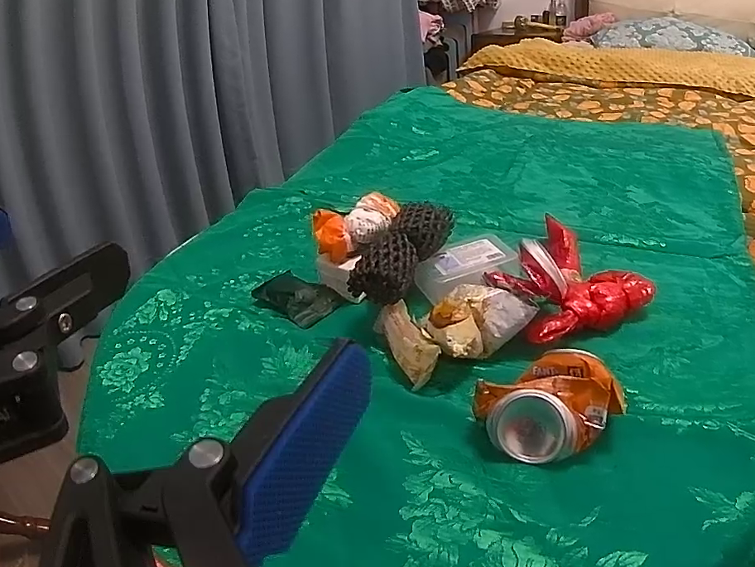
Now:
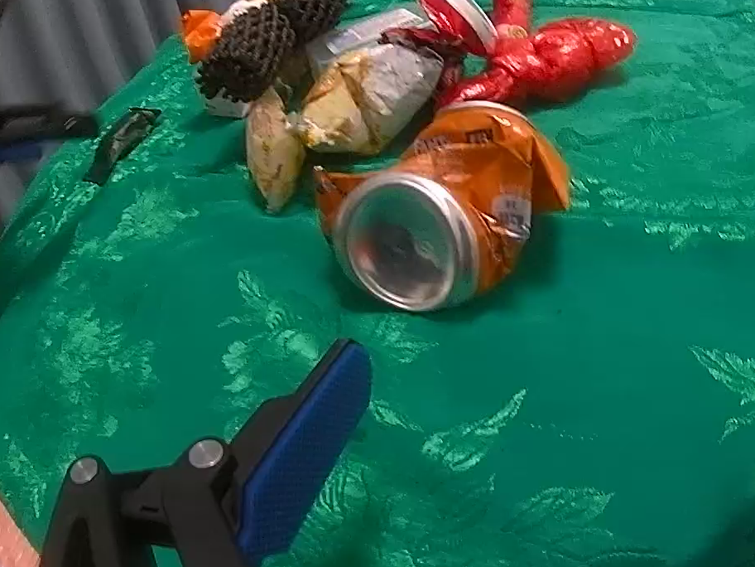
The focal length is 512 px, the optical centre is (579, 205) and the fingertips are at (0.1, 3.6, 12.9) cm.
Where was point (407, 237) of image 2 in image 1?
[537, 425]
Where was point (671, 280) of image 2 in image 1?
[678, 450]
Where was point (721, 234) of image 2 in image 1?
[704, 426]
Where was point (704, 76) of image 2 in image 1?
[699, 315]
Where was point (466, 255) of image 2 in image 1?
[570, 436]
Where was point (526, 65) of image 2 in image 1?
[585, 309]
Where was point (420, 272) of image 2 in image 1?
[543, 444]
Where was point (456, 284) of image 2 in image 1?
[561, 451]
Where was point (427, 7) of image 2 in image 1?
[526, 265]
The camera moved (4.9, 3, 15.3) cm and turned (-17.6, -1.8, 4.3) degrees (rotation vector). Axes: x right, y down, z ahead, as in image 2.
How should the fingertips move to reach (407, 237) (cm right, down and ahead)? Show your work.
In image 1: (537, 425)
Lens distortion: large, but it has little effect on this depth
With the camera's turn undone = (537, 425) rotated by (17.6, 1.8, -4.3) degrees = (566, 257)
Disparity in x = 566 − 407 = 159 px
Pixels from centre = 566 − 579 = -13 px
Depth = (focal length × move right − pixels from centre × move ahead) / disparity = (512 × 4.9 − (-13) × 15.3) / 159 = (2508.8 − (-198.9)) / 159 = 2707.7 / 159 = 17.0 cm
Right of the camera ≈ -5.9 cm
Down from the camera ≈ 1.1 cm
From the fingertips = (right, down, depth) − fingertips = (-5.9, 1.1, 17.0) − (0.1, 3.6, 12.9) = (-6.0, -2.5, 4.1) cm
Would closing now pinch that exact spot? no
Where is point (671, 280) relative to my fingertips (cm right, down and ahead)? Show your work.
In image 1: (678, 450)
Lens distortion: too large to triangulate
Depth ≈ 18.1 cm
Right of the camera = (x − centre x) × depth / focal length = (671 − 579) × 18.1 / 512 = 3.3 cm
Down from the camera = (y − centre y) × depth / focal length = (280 − 205) × 18.1 / 512 = 2.7 cm
From the fingertips = (right, down, depth) − fingertips = (3.3, 2.7, 18.1) − (0.1, 3.6, 12.9) = (3.2, -0.9, 5.2) cm
Would closing now pinch that exact spot? no
